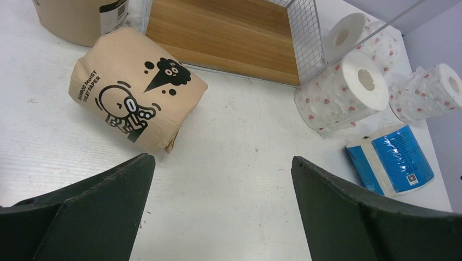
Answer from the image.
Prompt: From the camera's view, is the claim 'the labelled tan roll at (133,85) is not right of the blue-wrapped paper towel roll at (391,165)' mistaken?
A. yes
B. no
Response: B

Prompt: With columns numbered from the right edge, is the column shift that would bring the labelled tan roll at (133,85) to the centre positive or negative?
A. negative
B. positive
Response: A

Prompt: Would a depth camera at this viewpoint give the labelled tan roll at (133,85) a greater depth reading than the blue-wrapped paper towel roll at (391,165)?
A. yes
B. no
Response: B

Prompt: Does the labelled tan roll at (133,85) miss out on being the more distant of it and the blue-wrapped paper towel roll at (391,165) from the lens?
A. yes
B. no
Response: A

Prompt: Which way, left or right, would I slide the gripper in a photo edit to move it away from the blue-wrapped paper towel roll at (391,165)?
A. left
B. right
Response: A

